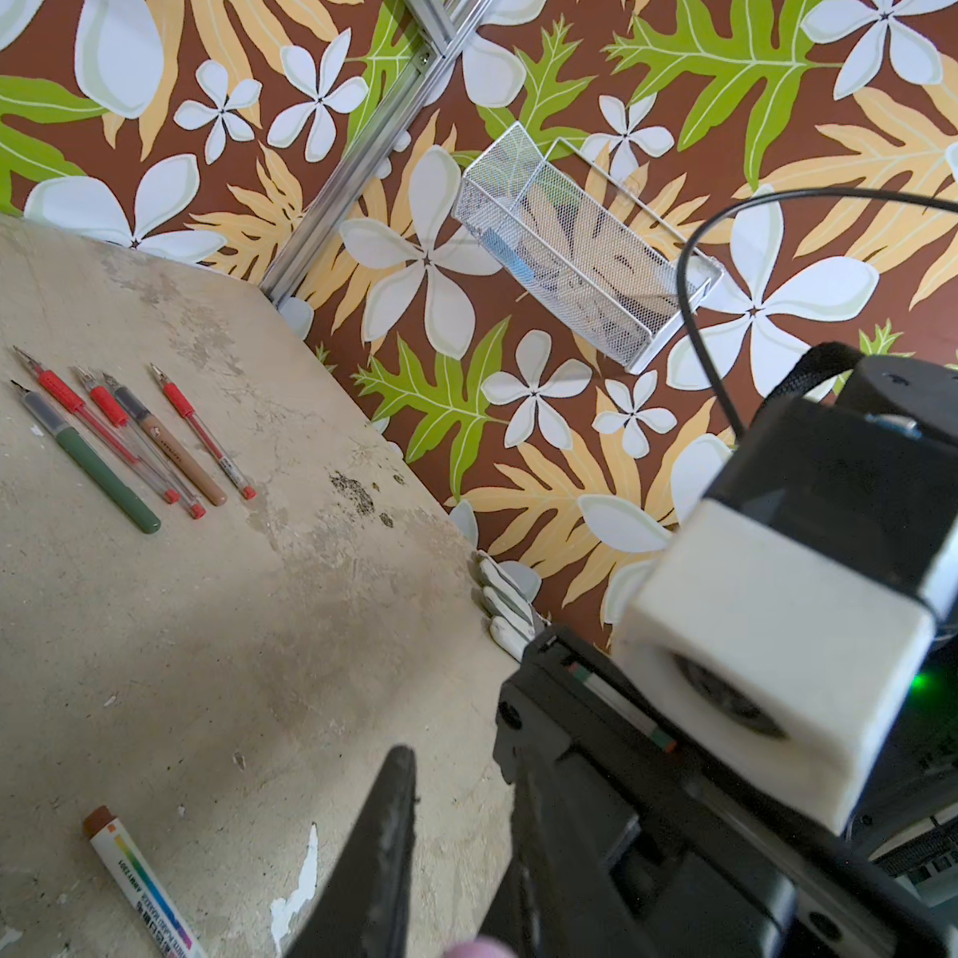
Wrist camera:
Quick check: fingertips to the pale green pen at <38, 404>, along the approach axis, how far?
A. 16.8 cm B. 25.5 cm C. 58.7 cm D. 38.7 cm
B.
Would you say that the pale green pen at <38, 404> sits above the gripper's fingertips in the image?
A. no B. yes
B.
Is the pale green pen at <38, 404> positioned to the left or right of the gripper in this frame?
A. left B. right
A.
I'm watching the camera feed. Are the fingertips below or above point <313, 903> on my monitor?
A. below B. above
B.
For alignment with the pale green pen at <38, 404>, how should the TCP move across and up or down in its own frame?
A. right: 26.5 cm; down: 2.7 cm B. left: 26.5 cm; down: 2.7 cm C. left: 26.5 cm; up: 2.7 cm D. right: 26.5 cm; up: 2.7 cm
B.
